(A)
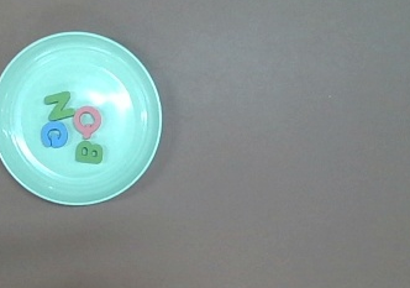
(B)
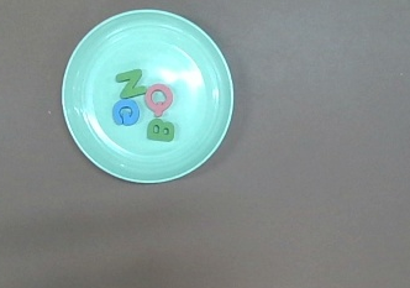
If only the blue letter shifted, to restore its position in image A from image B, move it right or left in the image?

Left.

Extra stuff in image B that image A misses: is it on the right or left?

Left.

